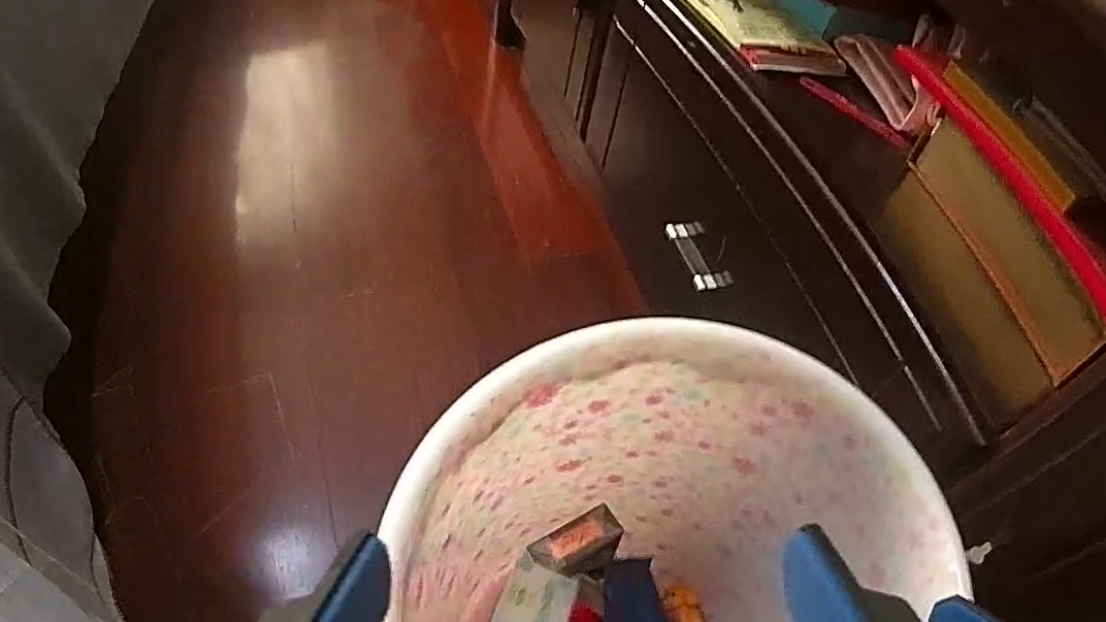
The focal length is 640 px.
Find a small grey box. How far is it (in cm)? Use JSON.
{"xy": [582, 537], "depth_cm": 36.7}
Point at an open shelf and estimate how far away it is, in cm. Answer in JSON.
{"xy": [981, 222], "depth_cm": 42.6}
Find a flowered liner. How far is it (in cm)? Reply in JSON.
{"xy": [680, 345], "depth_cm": 25.0}
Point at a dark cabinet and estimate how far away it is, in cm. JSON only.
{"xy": [1051, 510], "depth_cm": 28.0}
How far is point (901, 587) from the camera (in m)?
0.237
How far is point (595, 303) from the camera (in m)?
0.807
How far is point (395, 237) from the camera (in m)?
0.818
